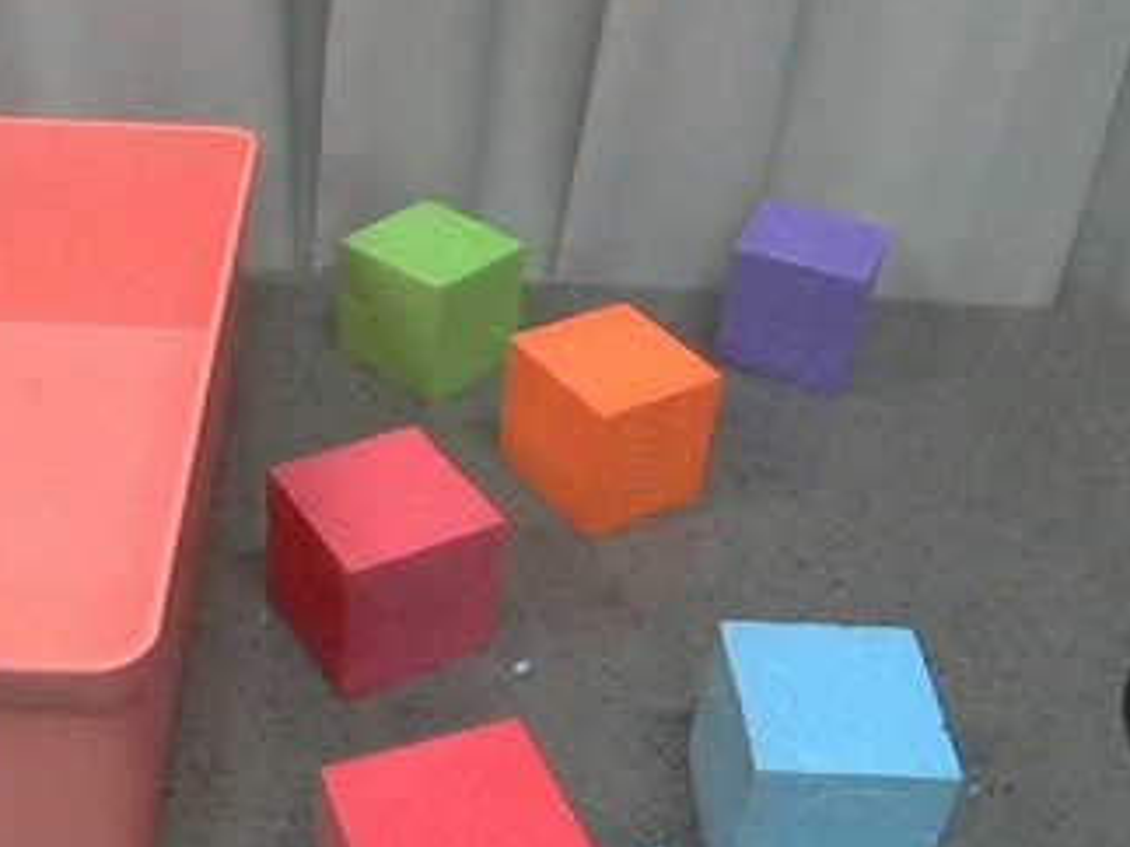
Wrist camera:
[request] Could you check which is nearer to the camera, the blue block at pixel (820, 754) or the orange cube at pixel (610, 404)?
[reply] blue block
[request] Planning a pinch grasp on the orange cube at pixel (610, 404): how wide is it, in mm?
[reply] 87
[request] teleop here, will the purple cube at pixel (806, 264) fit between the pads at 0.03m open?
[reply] No
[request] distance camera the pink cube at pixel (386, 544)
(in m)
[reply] 0.460
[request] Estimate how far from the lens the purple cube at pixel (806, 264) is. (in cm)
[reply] 63.7
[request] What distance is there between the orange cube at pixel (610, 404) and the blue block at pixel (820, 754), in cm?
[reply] 18.0
